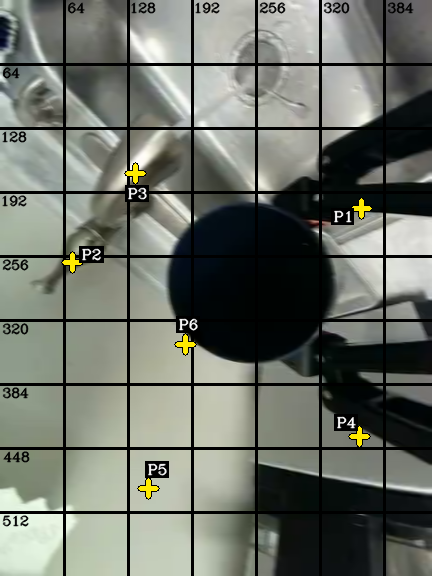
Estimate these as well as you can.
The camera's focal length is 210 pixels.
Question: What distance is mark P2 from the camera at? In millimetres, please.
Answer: 299 mm.

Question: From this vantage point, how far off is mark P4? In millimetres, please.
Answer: 333 mm.

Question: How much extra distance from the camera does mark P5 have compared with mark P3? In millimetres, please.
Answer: 166 mm.

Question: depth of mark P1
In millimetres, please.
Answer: 101 mm.

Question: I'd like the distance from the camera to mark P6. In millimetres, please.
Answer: 505 mm.

